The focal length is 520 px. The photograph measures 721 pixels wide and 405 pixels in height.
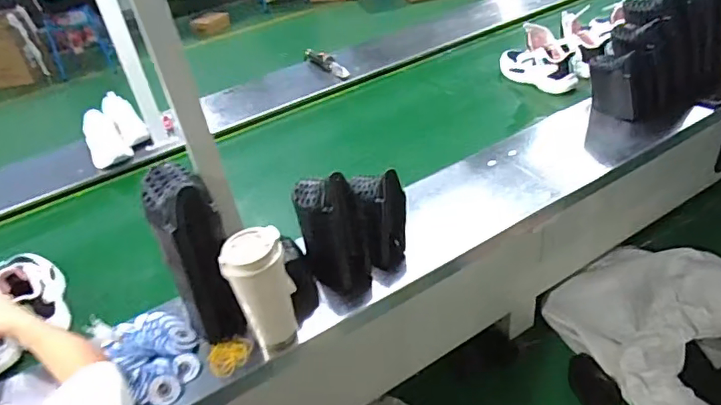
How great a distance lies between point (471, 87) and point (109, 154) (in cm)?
98.6

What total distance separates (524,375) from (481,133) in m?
0.699

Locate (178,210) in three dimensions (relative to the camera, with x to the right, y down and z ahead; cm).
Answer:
(-24.7, 1.1, 71.2)

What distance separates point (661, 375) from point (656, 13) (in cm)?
88.8

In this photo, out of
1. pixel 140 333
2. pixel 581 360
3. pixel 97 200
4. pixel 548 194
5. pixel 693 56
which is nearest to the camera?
pixel 140 333

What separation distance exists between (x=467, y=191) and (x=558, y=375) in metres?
0.723

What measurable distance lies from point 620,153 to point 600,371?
0.644 m

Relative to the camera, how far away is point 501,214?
3.326 ft

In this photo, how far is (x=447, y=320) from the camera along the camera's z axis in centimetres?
149.2

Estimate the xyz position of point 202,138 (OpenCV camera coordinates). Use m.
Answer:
(-0.234, -0.096, 0.778)

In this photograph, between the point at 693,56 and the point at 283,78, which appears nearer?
the point at 693,56

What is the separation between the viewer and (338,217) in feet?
2.778

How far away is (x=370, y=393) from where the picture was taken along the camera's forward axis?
139.3cm

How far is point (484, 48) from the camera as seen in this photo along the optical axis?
155.6 cm

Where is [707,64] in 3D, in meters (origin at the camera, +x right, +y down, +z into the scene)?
(0.815, -0.325, 1.232)

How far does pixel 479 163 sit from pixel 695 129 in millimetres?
490

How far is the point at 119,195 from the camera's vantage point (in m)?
1.321

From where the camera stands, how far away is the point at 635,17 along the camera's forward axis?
120.8cm

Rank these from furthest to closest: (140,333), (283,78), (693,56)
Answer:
1. (283,78)
2. (693,56)
3. (140,333)

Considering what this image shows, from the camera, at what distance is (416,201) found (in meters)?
1.070

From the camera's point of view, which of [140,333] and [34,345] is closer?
[34,345]

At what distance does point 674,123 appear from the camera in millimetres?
1230

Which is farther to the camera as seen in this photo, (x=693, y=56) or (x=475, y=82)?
(x=475, y=82)
